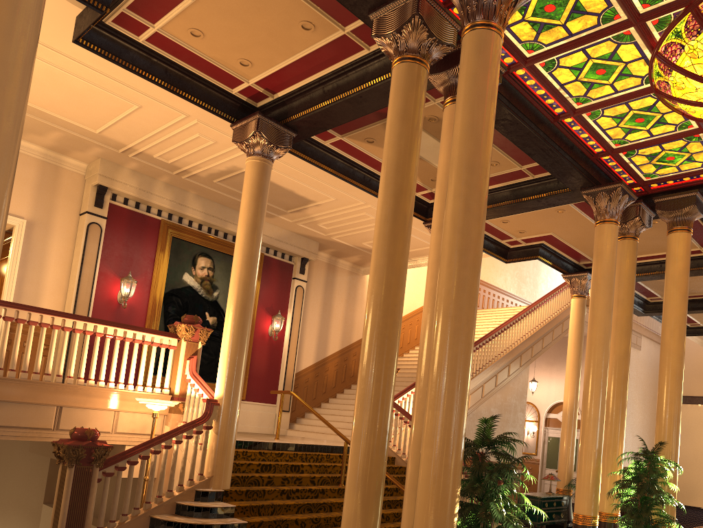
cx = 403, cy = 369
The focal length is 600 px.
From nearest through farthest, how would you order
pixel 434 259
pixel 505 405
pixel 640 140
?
pixel 434 259
pixel 640 140
pixel 505 405

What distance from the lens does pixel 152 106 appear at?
885cm

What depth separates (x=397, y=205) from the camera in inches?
215

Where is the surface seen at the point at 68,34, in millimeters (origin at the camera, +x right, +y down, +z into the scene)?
(-4089, -4102, 7302)

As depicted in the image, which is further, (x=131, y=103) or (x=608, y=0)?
(x=131, y=103)

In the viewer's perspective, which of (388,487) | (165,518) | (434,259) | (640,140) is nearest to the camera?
(434,259)

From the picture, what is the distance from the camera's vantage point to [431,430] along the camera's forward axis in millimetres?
4758

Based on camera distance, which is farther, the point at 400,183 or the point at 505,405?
the point at 505,405

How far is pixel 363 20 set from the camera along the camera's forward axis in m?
5.94

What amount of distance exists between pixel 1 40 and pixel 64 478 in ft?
16.8

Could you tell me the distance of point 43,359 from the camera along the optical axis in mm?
10768

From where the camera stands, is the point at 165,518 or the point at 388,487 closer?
the point at 165,518

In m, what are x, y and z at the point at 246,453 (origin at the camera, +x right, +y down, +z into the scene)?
(-2.25, 1.24, 8.93)

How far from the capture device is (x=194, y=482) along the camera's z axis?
759 cm

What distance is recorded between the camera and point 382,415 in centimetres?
530

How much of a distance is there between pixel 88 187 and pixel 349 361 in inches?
301

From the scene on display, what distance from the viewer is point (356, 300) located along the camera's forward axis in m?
16.7

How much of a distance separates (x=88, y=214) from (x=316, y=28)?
6600 mm

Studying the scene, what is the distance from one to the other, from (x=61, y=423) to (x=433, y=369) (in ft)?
17.4

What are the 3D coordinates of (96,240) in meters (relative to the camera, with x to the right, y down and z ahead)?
(-5.66, -2.42, 11.12)

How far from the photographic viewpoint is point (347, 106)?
755cm

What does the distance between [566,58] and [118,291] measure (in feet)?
29.4

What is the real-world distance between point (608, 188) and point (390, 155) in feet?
15.9
